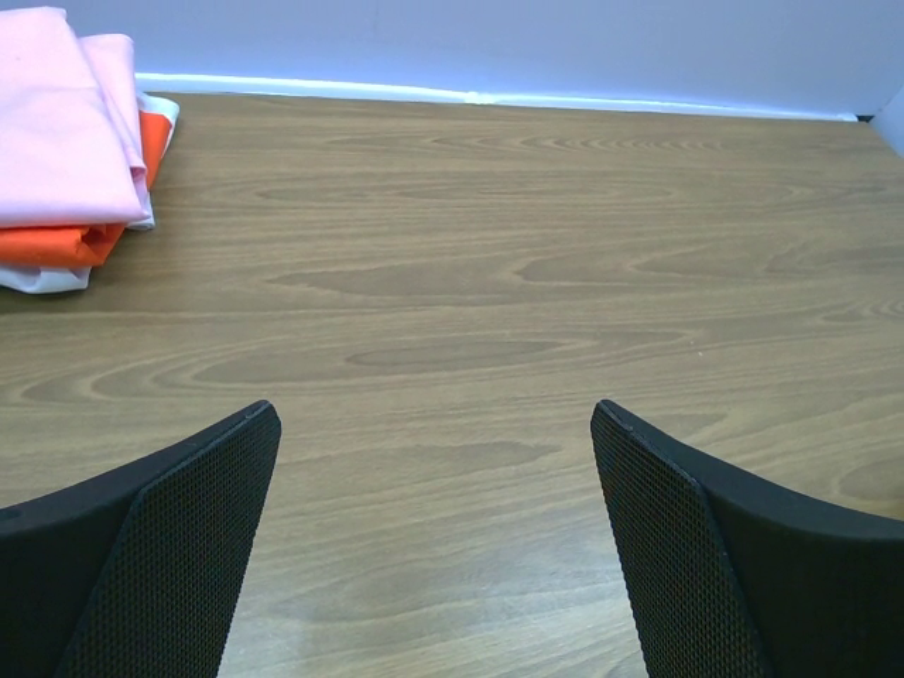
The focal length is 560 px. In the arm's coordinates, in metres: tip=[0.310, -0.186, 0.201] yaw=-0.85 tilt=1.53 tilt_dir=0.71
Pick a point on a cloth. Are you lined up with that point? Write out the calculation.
Cloth: pixel (67, 175)
Where the gripper would land if lowered vertically: (383, 587)
Offset right in the image ≈ -0.209 m
Offset up in the image ≈ 0.202 m
Image right, in the arm's axes = (cos(yaw), sin(yaw)) = (cos(-0.85), sin(-0.85)) = (0.660, -0.751)
Image up, in the arm's axes = (-sin(yaw), cos(yaw)) = (0.751, 0.660)
Move = offset right * image right + offset up * image up = -0.209 * (0.660, -0.751) + 0.202 * (0.751, 0.660) = (0.014, 0.290) m
Goal = tip + move = (0.310, -0.186) + (0.014, 0.290) = (0.324, 0.104) m
Distance to move = sqrt(0.014^2 + 0.290^2) = 0.290 m
Lined up (within 0.02 m)? 0.290 >= 0.02, so no
